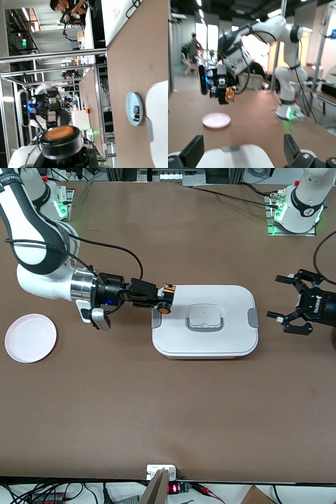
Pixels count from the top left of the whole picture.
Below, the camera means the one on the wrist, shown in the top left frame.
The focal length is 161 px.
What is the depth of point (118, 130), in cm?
125.7
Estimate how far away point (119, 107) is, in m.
1.17
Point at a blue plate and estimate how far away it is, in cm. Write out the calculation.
Position in the image: (133, 108)
Edge pixels: (133, 92), (136, 125)
Size in the image = sqrt((136 - 133)^2 + (125 - 92)^2) = 33 px
True size: about 18.0 cm
Depth = focal length * true size / size in the image = 161 * 18.0 / 33 = 87.8 cm
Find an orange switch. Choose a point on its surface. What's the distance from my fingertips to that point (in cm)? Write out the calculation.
Where the fingertips would meet: pixel (69, 158), depth: about 16.4 cm
Orange switch: pixel (61, 142), depth: about 12.1 cm
Ahead = object depth - fingertip depth = 12.1 - 16.4 = -4.3 cm
Right of the fingertips: about -0.3 cm
Down from the fingertips: about -2.7 cm
Distance = sqrt(ahead^2 + right^2 + down^2) = sqrt((-4.3)^2 + (-0.3)^2 + (-2.7)^2) = 5.1 cm
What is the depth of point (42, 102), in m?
0.34
